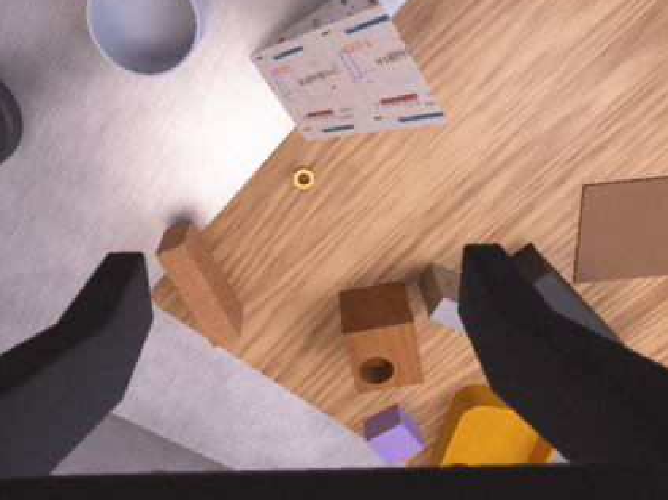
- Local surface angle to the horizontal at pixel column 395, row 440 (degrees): 0
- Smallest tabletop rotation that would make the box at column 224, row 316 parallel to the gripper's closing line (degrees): 68
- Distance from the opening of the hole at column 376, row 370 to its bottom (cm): 2.2
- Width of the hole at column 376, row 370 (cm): 3.0
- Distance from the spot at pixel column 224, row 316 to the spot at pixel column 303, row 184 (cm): 13.2
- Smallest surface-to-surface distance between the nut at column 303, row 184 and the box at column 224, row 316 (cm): 9.7
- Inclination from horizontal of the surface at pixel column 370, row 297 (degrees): 90
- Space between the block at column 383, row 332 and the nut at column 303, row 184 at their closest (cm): 11.4
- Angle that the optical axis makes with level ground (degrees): 59
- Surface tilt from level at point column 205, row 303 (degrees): 1
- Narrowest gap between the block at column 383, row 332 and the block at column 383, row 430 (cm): 8.0
